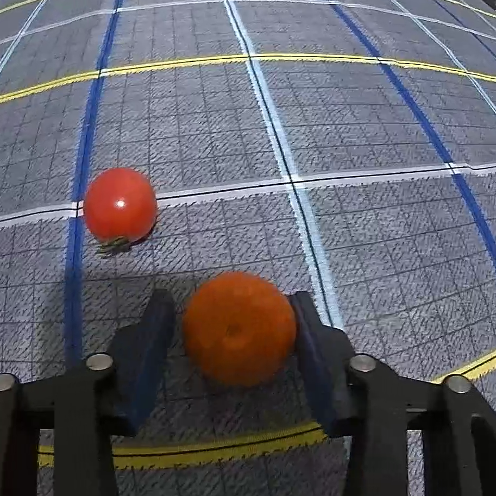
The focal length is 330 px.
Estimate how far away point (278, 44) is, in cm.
22.4
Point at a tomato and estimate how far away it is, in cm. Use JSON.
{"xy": [120, 198], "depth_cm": 12.1}
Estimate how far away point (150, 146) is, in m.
0.168
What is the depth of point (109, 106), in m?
0.184
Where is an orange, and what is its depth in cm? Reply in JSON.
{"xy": [238, 320], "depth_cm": 9.5}
